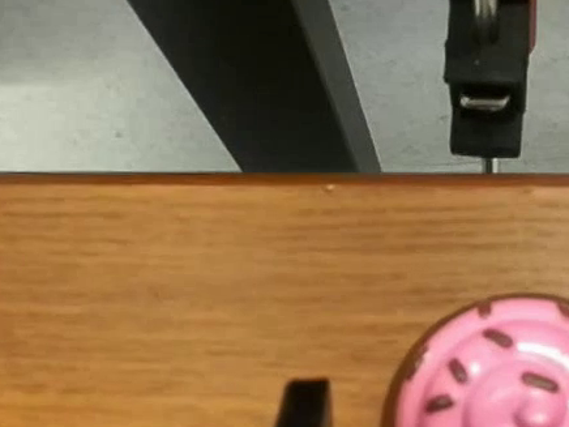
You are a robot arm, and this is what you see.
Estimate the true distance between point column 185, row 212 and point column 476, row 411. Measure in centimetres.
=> 9.1 cm.
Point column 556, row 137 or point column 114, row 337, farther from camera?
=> Point column 556, row 137.
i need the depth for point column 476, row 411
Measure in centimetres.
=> 16.0 cm.
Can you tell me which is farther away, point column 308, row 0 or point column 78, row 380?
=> Point column 308, row 0.
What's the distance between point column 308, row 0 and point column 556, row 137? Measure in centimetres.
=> 53.5 cm.
